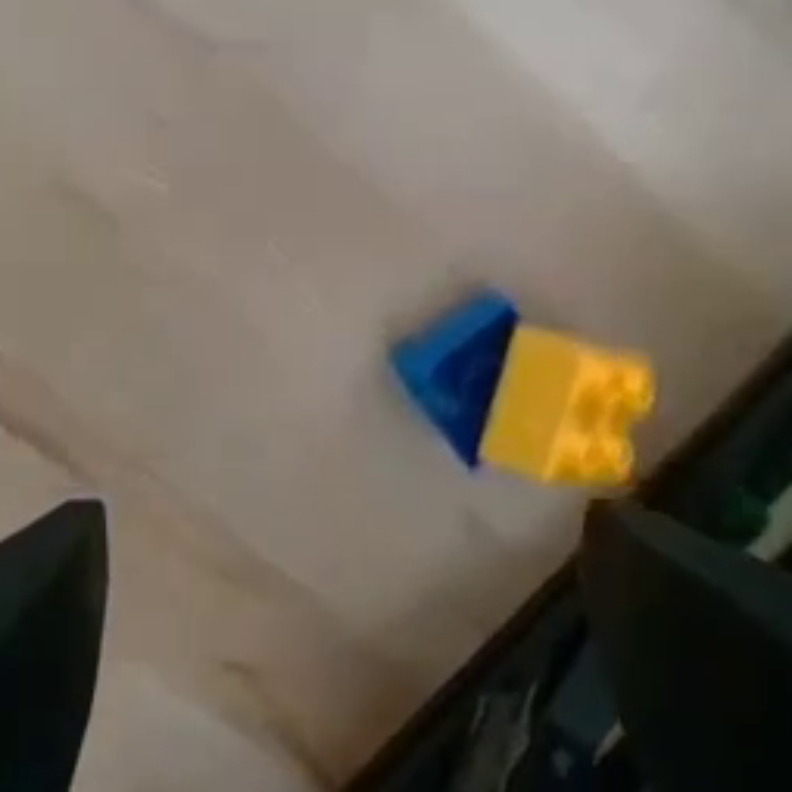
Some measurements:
Quick one: depth of the blue block at (x=444, y=357)?

247 millimetres

Would a ruler show the yellow block at (x=575, y=391) as wider than 15 millimetres?

Yes

Need depth of the yellow block at (x=575, y=391) from the camera.

225 millimetres

If you measured straight from the yellow block at (x=575, y=391) to the blue block at (x=444, y=357) with a ruler, what would you get?

35 millimetres

